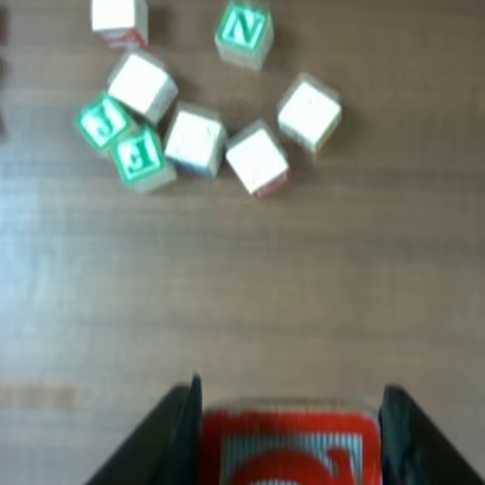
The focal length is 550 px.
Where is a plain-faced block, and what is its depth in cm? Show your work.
Pixel: (140, 81)
Endpoints: (116, 65), (170, 102)
Apparent size = sqrt((170 - 116)^2 + (102 - 65)^2) = 65 px
Physical size: about 4.2 cm
Depth = focal length * physical size / apparent size = 550 * 4.2 / 65 = 35.5 cm
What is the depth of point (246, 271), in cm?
36.5
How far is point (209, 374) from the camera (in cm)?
35.7
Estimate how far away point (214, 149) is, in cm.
35.0
